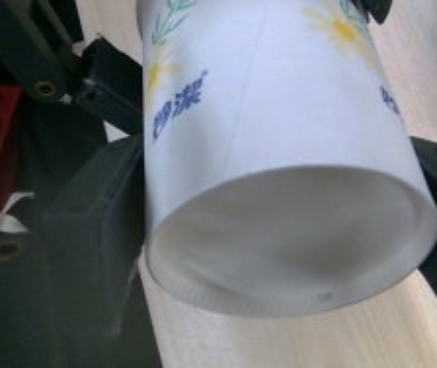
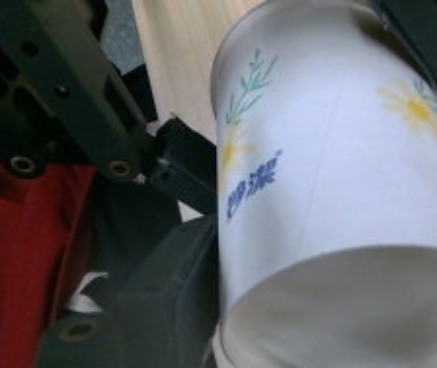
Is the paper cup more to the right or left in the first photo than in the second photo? left
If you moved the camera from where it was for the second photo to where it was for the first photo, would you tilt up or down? down
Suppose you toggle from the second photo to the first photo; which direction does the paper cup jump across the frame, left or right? left
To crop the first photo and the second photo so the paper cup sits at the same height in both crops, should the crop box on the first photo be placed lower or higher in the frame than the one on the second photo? higher
